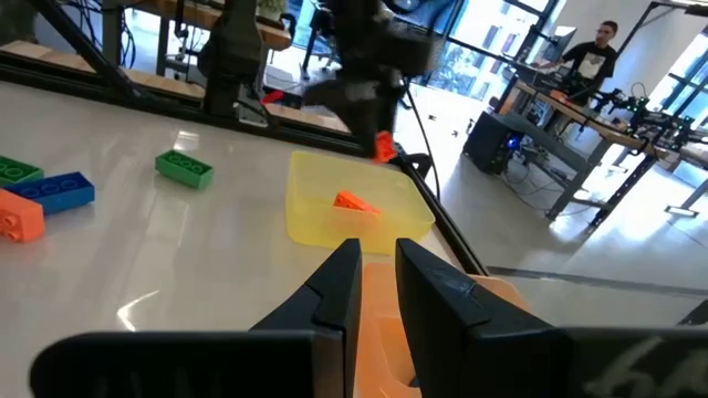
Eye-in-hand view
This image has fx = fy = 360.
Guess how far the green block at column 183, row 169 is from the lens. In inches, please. 17.6 in
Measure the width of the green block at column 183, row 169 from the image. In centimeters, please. 3.4 cm
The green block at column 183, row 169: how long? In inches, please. 2.7 in
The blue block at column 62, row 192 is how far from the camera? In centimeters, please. 34.5 cm
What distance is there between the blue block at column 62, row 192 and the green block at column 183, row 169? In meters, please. 0.128 m
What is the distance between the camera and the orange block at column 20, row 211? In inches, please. 11.8 in
